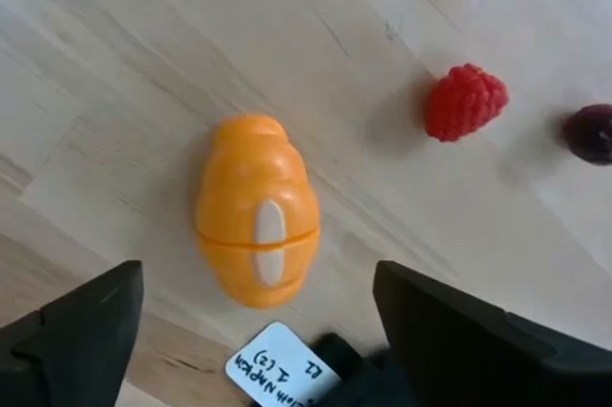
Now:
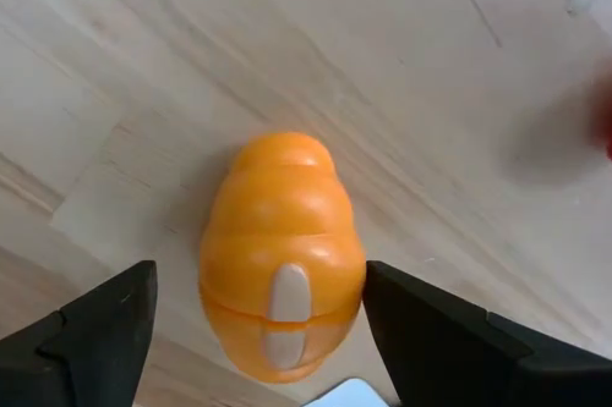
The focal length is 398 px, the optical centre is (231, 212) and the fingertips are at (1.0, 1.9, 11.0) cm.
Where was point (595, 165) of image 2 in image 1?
[419, 141]
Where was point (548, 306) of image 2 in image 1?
[408, 248]
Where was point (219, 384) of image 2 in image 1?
[167, 339]
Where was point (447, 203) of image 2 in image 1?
[328, 171]
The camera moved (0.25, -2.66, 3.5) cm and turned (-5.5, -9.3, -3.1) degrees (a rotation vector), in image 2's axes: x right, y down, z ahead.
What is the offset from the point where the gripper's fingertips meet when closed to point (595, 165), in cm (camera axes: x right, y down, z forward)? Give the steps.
In image 1: (419, 141)
Lens distortion: small
Without the rotation = (419, 141) rotated by (5.5, 9.3, 3.1) degrees = (516, 105)
Shift in x = 516 - 595 = -79 px
Pixels from centre = 516 - 231 = 285 px
Depth = (focal length * move right - pixels from centre * move ahead) / shift = (398 * 0.25 - 285 * 3.5) / (-79) = (99.5 - 997.5) / (-79) = -898 / (-79) = 11.4 cm
Right of the camera ≈ 10.6 cm
Down from the camera ≈ -1.4 cm
Offset = (right, down, depth) - fingertips = (10.6, -1.4, 11.4) - (1.0, 1.9, 11.0) = (9.6, -3.3, 0.4) cm
Is that point where the fingertips would close? no
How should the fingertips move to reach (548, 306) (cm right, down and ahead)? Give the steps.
In image 1: (408, 248)
Lens distortion: small
Without the rotation = (408, 248) rotated by (5.5, 9.3, 3.1) degrees = (489, 223)
Shift in y = 223 - 306 = -83 px
Pixels from centre = 223 - 212 = 11 px
Depth = (focal length * move down - pixels from centre * move ahead) / shift = (398 * (-2.66) - 11 * 3.5) / (-83) = (-1058.68 - 38.5) / (-83) = -1097.18 / (-83) = 13.2 cm
Right of the camera ≈ 10.7 cm
Down from the camera ≈ 3.2 cm
Offset = (right, down, depth) - fingertips = (10.7, 3.2, 13.2) - (1.0, 1.9, 11.0) = (9.7, 1.3, 2.2) cm
Is that point where the fingertips would close? no
